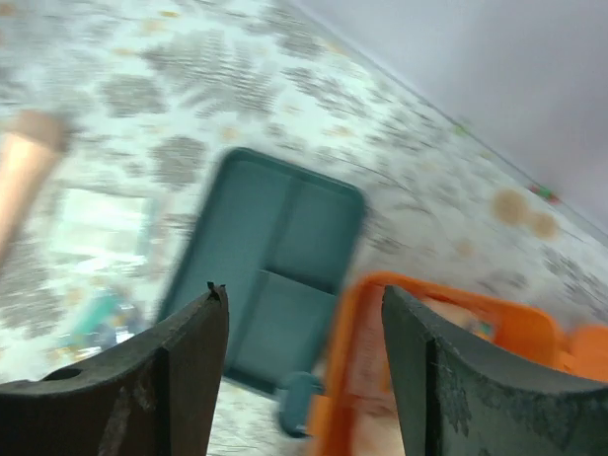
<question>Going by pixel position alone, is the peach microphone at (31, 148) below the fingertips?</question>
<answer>no</answer>
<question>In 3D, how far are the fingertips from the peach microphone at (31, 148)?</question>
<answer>382 millimeters</answer>
